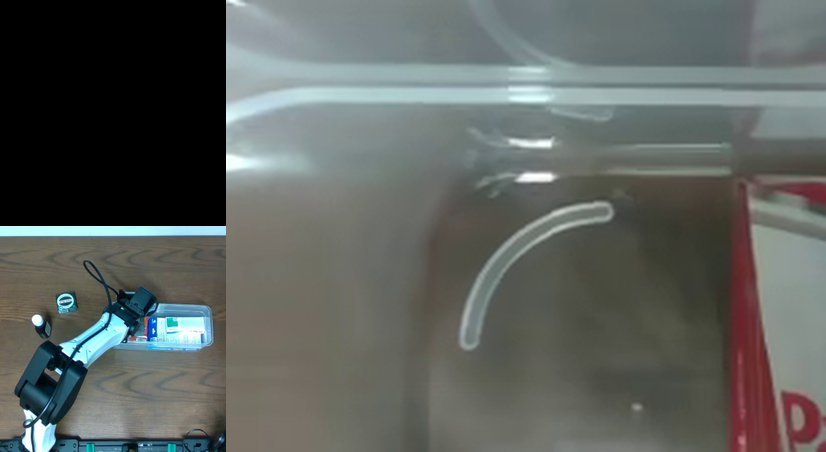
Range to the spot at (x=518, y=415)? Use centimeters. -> Roughly 13.7 cm.
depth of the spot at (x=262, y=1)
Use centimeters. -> About 13.9 cm.
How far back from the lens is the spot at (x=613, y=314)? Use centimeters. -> About 13.3 cm from the camera.
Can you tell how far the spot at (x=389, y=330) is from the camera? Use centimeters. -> The camera is 14.1 cm from the spot at (x=389, y=330).
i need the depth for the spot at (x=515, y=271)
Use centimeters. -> I'd estimate 13.6 cm.
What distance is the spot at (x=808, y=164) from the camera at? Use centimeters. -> Estimated at 12.3 cm.
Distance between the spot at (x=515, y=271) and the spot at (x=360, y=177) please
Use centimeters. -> Roughly 2.7 cm in a straight line.
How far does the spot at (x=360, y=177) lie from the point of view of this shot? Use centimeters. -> 14.1 cm, roughly.
